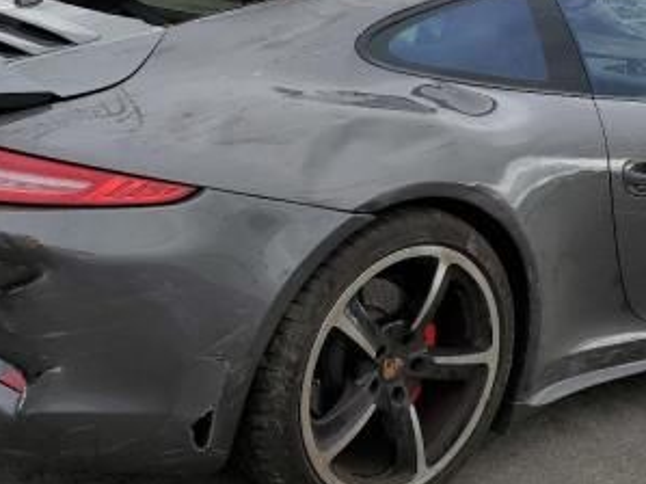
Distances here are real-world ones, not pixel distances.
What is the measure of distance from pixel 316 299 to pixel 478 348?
547mm

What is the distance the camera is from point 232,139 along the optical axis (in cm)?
221

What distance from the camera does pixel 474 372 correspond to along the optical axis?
2670 millimetres

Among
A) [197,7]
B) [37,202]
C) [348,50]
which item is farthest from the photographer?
[197,7]

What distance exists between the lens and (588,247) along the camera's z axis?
2782 millimetres

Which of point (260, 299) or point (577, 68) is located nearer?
point (260, 299)

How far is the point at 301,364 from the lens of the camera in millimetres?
2292

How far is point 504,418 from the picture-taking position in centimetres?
283

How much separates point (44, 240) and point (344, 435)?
32.1 inches

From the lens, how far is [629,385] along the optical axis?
3623mm

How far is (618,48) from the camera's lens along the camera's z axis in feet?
9.86

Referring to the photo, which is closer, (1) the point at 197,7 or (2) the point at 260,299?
(2) the point at 260,299

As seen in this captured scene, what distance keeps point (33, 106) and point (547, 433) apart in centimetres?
179

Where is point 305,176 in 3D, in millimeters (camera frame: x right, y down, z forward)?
(-34, -132, 2239)

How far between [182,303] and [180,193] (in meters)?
0.21

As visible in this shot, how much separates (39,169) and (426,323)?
0.94 metres

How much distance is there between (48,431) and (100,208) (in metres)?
0.44

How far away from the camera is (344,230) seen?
2.27 metres

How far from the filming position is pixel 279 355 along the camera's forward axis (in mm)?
2268

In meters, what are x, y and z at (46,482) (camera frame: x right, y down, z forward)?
(-0.65, 0.57, 2.68)

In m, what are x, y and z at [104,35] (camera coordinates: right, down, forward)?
(-0.47, -0.44, 2.42)

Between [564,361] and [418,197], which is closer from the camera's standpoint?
[418,197]

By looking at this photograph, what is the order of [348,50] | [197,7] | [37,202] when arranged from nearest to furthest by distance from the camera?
[37,202] < [348,50] < [197,7]
